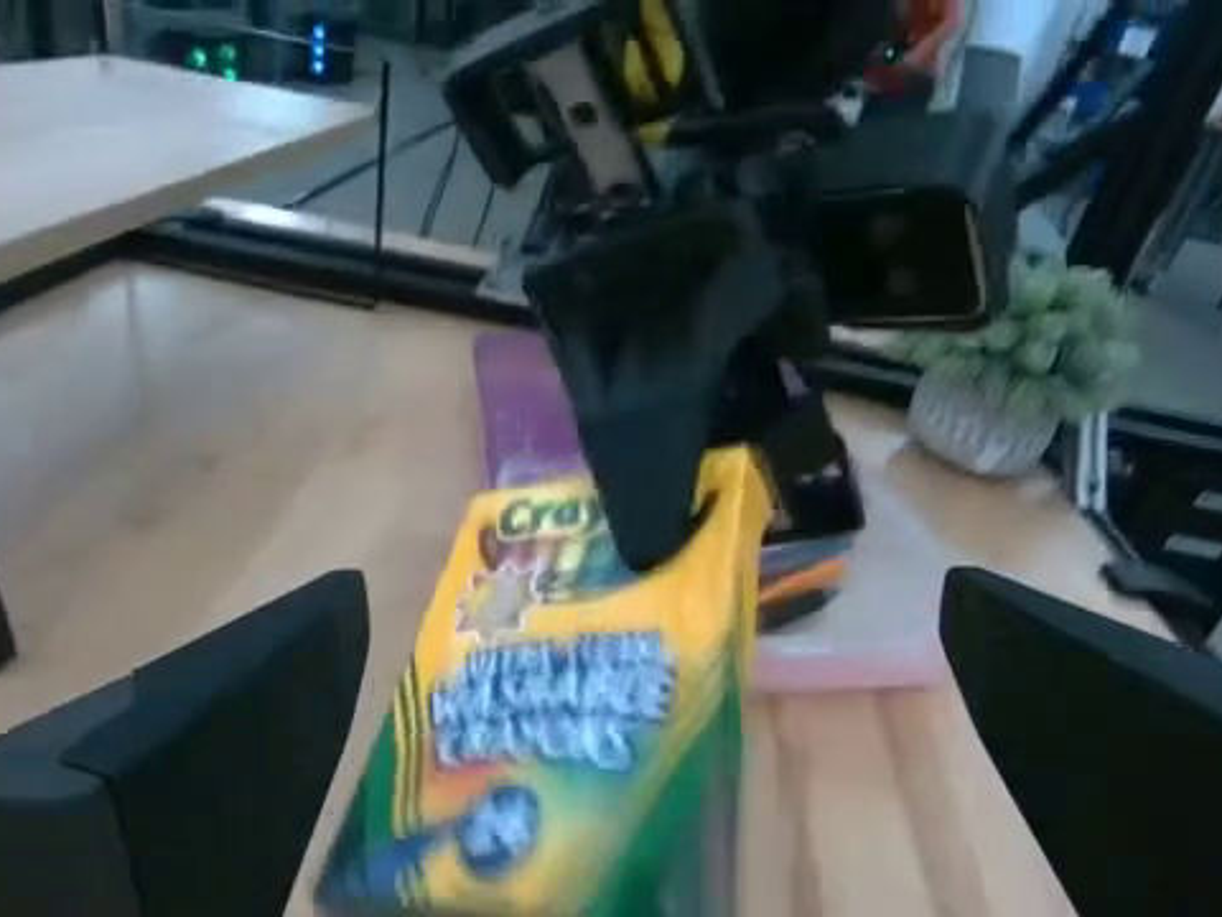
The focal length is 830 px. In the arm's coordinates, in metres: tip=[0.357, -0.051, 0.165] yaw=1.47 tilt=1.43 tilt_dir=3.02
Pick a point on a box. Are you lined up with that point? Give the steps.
Box: at (566, 701)
Where the gripper would land if lowered vertically: (597, 833)
Offset right in the image: about -0.006 m
Offset up in the image: about 0.024 m
Image right, in the arm's axes = (cos(yaw), sin(yaw)) = (cos(1.47), sin(1.47)) = (0.101, 0.995)
Image up, in the arm's axes = (-sin(yaw), cos(yaw)) = (-0.995, 0.101)
Move = offset right * image right + offset up * image up = -0.006 * (0.101, 0.995) + 0.024 * (-0.995, 0.101) = (-0.024, -0.004) m
New position = tip + move = (0.357, -0.051) + (-0.024, -0.004) = (0.333, -0.055) m
Distance to move = sqrt((-0.024)^2 + (-0.004)^2) = 0.024 m
Lined up (within 0.02 m)? 0.024 >= 0.02, so no
